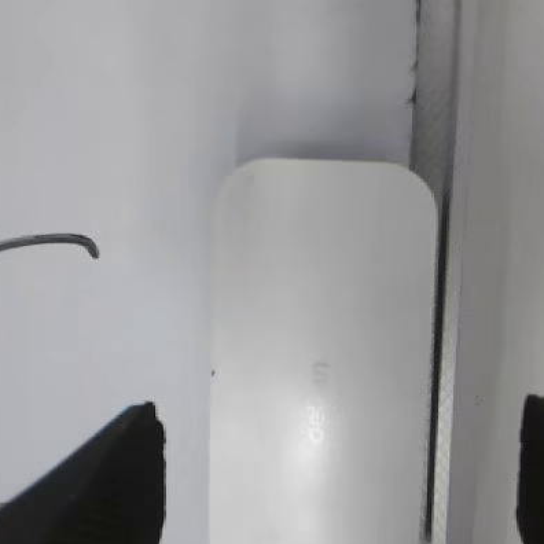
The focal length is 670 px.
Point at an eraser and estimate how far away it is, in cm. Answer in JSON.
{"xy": [322, 386], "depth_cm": 20.6}
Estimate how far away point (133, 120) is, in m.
0.21
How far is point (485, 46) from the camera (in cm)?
20.6
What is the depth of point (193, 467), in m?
0.23
